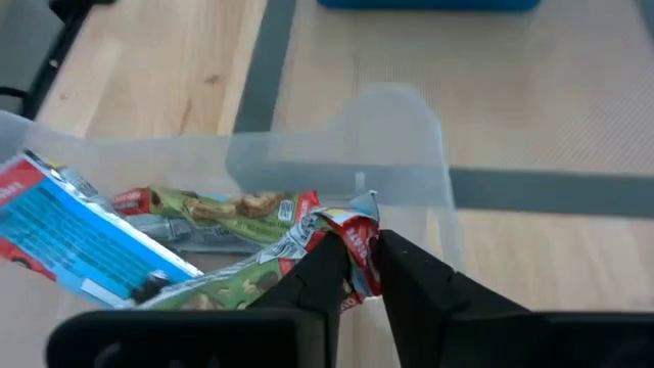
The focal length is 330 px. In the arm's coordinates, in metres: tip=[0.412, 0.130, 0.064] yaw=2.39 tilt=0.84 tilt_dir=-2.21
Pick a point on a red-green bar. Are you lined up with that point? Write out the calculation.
Red-green bar: pixel (354, 237)
Where the gripper would land, going straight down: (360, 242)
Gap right in the picture ≈ -0.002 m
Gap up in the picture ≈ -0.002 m
Picture right, in the arm's axes = (cos(yaw), sin(yaw)) = (cos(2.39), sin(2.39)) = (-0.731, 0.683)
Picture up, in the arm's axes = (-sin(yaw), cos(yaw)) = (-0.683, -0.731)
Move = gap right × picture right + gap up × picture up = -0.002 × (-0.731, 0.683) + (-0.002) × (-0.683, -0.731) = (0.003, 0.000) m
Target = tip + move = (0.412, 0.130) + (0.003, 0.000) = (0.415, 0.130) m
Distance to move = √(0.003² + 0.000²) = 0.003 m
Lined up (within 0.02 m)? 0.003 < 0.02, so yes
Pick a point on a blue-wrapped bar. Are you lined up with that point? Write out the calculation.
Blue-wrapped bar: pixel (87, 240)
Where the gripper would land, going straight down: (360, 242)
Gap right in the picture ≈ -0.118 m
Gap up in the picture ≈ 0.009 m
Picture right, in the arm's axes = (cos(yaw), sin(yaw)) = (cos(2.39), sin(2.39)) = (-0.731, 0.683)
Picture up, in the arm's axes = (-sin(yaw), cos(yaw)) = (-0.683, -0.731)
Move = gap right × picture right + gap up × picture up = -0.118 × (-0.731, 0.683) + 0.009 × (-0.683, -0.731) = (0.080, -0.087) m
Target = tip + move = (0.412, 0.130) + (0.080, -0.087) = (0.492, 0.043) m
Distance to move = √(0.080² + (-0.087)²) = 0.118 m
Lined up (within 0.02 m)? 0.118 ≥ 0.02, so no
